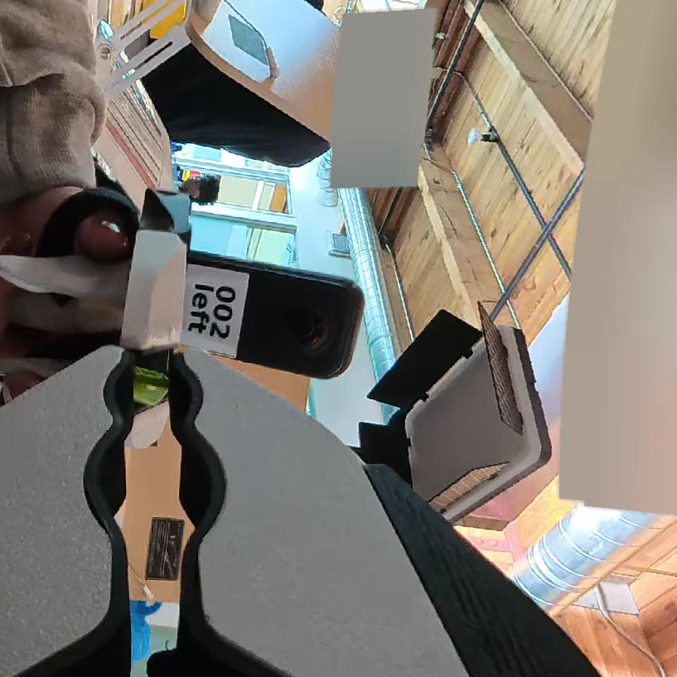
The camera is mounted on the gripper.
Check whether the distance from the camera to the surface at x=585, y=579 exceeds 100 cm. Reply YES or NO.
YES
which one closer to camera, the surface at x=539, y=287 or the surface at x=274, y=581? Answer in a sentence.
When the surface at x=539, y=287 and the surface at x=274, y=581 are compared by distance to the camera, the closer is the surface at x=274, y=581.
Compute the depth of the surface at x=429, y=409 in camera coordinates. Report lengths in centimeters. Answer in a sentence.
In camera coordinates, the surface at x=429, y=409 has a depth of 112.4 cm.
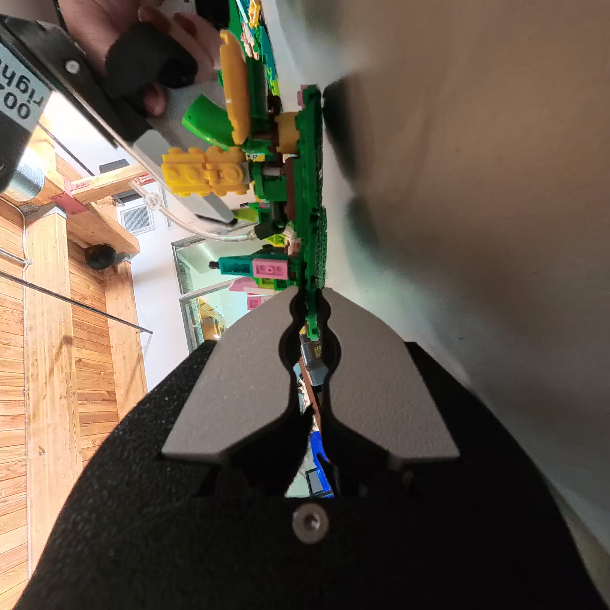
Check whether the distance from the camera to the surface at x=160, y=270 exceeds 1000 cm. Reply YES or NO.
NO
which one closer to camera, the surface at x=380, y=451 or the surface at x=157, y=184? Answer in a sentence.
When the surface at x=380, y=451 and the surface at x=157, y=184 are compared by distance to the camera, the closer is the surface at x=380, y=451.
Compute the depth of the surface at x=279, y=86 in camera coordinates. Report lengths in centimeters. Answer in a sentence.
In camera coordinates, the surface at x=279, y=86 has a depth of 25.6 cm.
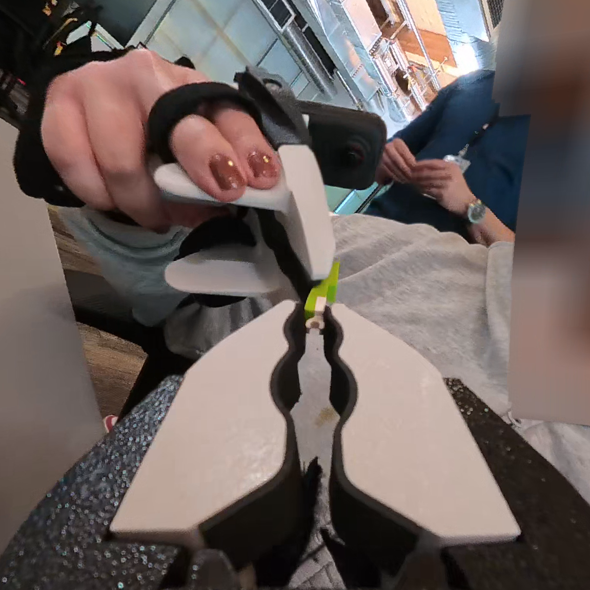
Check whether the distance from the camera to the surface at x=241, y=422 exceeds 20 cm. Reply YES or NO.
NO
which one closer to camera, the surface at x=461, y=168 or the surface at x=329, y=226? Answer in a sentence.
When the surface at x=461, y=168 and the surface at x=329, y=226 are compared by distance to the camera, the closer is the surface at x=329, y=226.
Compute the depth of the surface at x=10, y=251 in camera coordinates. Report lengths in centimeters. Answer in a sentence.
In camera coordinates, the surface at x=10, y=251 has a depth of 35.9 cm.
